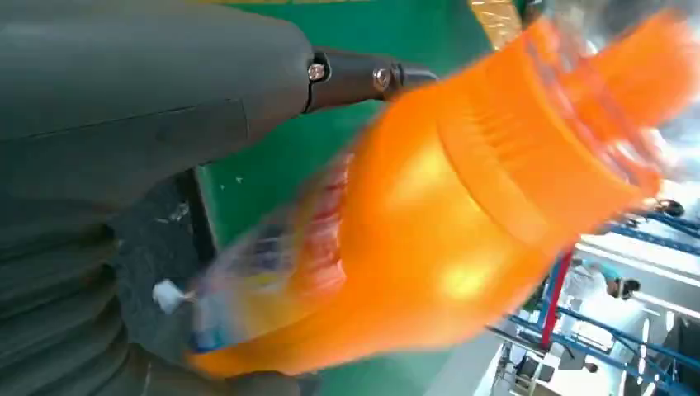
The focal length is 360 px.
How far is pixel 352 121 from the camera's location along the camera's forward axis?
1.183ft

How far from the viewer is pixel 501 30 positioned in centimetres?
42.5

